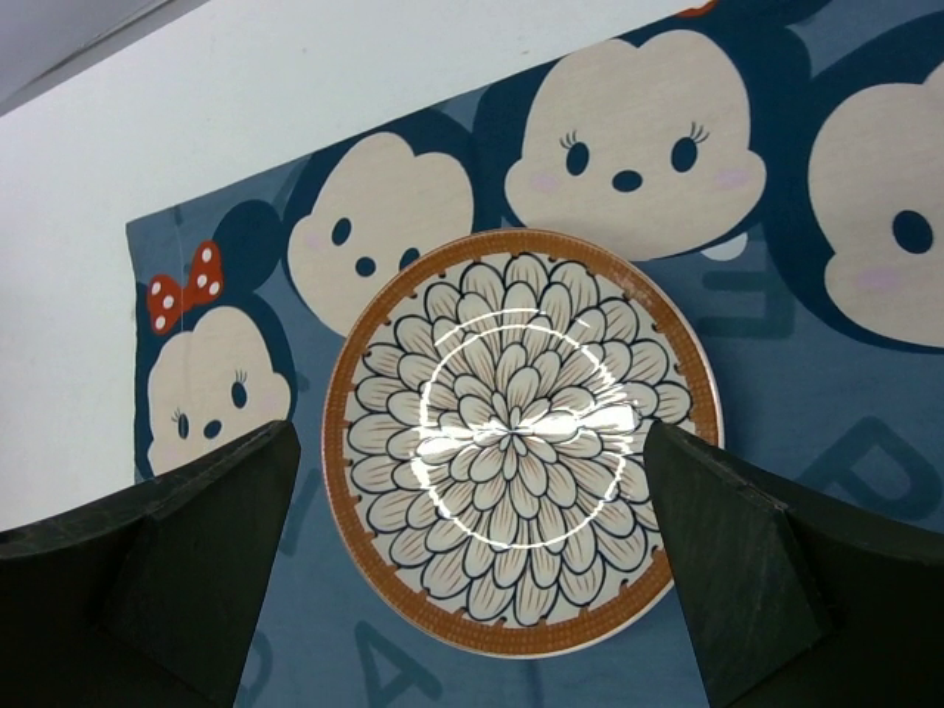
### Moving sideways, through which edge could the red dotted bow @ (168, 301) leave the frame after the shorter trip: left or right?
left

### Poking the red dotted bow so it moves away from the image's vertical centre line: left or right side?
right

